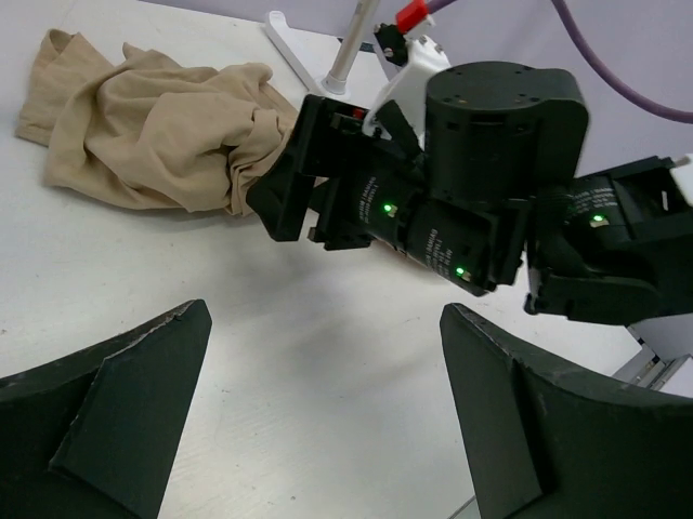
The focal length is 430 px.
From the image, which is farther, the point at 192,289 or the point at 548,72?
the point at 192,289

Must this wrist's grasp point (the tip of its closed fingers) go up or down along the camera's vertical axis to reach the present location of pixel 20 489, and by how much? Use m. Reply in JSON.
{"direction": "down", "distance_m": 0.019}

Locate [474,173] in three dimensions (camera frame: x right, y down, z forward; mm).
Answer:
(63, -42, 197)

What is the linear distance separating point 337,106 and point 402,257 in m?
0.24

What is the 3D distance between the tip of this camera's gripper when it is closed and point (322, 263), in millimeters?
278

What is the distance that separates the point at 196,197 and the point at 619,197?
303 mm

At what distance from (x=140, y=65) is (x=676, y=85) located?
66.1 cm

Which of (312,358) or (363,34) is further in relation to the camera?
(363,34)

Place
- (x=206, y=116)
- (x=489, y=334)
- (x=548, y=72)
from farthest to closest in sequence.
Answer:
(x=206, y=116), (x=548, y=72), (x=489, y=334)

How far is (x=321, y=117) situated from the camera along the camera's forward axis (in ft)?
0.86

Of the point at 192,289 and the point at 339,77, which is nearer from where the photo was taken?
the point at 192,289

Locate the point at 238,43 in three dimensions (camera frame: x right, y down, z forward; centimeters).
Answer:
(-14.4, -31.9, 61.1)

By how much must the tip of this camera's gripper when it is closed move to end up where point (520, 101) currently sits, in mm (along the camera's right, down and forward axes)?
(82, -86, 29)

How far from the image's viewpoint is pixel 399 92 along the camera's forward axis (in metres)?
0.26

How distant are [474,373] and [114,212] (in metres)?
0.34

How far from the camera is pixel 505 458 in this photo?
9.3 cm

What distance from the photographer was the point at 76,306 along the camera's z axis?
302mm

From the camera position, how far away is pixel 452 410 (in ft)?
1.26

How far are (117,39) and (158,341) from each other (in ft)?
1.74

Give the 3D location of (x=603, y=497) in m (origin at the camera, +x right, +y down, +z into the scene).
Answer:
(0.040, 0.035, 0.063)

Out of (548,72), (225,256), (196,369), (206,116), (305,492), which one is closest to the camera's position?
(196,369)

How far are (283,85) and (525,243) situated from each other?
0.47 meters

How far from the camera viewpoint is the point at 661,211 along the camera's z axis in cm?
20.5

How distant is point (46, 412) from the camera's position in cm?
7.0

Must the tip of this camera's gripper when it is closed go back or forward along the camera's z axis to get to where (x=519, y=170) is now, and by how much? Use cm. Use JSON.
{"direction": "forward", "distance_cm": 4.8}

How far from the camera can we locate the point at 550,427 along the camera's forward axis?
0.07 metres

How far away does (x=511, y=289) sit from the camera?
53.2cm
